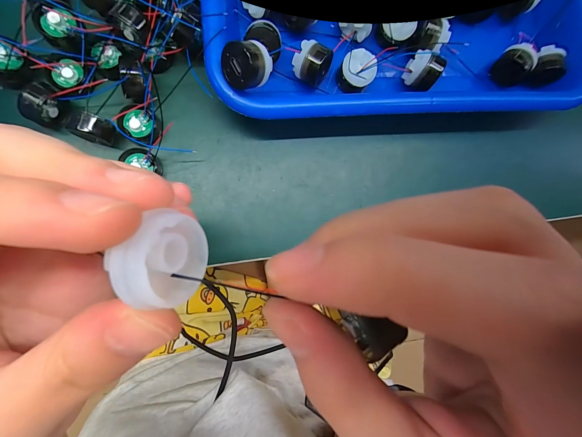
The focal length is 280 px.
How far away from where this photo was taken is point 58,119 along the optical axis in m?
0.156

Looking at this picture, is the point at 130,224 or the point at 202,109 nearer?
the point at 130,224

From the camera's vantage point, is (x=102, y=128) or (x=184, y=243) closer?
(x=184, y=243)

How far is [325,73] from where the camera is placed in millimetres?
173

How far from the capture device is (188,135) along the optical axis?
0.559ft

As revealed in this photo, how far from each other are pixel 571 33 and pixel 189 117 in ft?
0.832

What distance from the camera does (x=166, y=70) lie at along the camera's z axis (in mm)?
171

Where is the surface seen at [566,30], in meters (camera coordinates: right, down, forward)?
(0.182, -0.124, 0.186)

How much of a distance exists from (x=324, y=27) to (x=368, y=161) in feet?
0.288

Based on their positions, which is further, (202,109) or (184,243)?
(202,109)

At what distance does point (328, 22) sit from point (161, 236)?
181 mm

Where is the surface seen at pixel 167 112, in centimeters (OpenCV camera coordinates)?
(-7.4, -6.4, 16.9)

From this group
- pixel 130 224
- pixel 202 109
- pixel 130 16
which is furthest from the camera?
pixel 202 109

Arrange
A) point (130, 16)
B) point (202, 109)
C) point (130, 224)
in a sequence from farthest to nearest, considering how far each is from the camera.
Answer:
point (202, 109) → point (130, 16) → point (130, 224)

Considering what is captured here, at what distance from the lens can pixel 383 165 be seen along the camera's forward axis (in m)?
0.189

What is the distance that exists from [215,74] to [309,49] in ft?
0.182

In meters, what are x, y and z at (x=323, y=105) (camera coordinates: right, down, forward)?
(0.018, -0.063, 0.156)

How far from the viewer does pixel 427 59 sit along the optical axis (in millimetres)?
169

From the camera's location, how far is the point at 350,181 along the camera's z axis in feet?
0.605

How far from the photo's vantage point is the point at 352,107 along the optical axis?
0.158 metres

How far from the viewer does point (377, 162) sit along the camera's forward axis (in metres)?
0.188

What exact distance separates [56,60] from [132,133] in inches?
2.16
